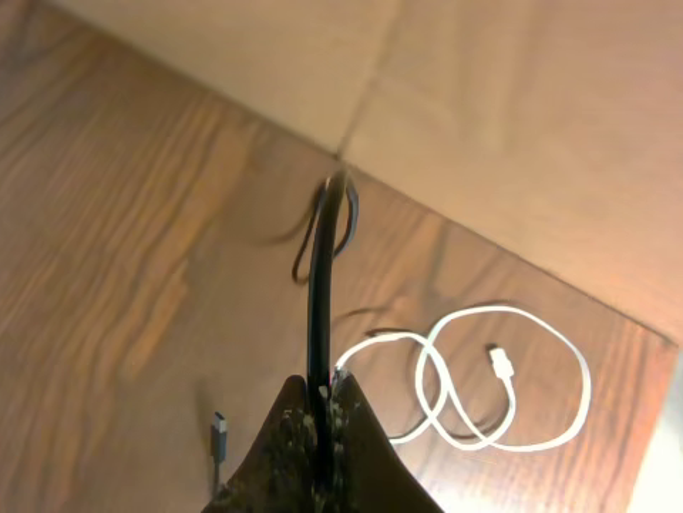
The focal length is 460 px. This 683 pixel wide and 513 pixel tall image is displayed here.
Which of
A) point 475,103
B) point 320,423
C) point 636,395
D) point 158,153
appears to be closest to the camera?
point 320,423

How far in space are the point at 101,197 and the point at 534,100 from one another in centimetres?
36.2

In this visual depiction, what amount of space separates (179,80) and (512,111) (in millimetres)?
321

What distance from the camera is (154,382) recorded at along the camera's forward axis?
0.389 metres

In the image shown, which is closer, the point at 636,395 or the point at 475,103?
the point at 475,103

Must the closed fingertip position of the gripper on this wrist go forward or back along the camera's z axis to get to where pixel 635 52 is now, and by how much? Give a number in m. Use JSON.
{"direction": "forward", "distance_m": 0.117}

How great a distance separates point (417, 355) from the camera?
0.432 meters

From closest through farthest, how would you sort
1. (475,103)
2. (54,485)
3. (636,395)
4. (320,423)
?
(320,423), (475,103), (54,485), (636,395)

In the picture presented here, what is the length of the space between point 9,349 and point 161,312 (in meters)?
0.130

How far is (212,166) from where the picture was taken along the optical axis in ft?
1.426

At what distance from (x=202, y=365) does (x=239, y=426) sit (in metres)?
0.062

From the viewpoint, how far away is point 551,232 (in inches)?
15.60

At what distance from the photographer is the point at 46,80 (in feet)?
1.390

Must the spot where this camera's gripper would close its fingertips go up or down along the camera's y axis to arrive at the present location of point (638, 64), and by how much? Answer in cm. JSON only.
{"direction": "up", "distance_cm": 12.1}

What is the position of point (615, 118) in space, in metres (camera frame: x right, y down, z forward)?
(0.144, -0.073, 0.252)

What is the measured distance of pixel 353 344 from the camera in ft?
1.390

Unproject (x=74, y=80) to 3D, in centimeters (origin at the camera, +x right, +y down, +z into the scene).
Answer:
(-26.0, -17.1, 42.8)

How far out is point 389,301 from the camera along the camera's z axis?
1.434 ft

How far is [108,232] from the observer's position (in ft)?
1.333

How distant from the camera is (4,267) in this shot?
385mm

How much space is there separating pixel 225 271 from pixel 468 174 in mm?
225

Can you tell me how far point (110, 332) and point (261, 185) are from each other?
0.190m

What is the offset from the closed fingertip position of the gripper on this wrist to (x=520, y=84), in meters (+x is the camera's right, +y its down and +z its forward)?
(0.105, -0.129, 0.165)

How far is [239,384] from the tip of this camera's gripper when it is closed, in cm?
32.6

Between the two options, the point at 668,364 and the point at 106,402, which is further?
the point at 668,364

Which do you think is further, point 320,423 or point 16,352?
point 16,352

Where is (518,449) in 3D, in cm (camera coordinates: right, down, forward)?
(16.0, 17.5, 42.9)
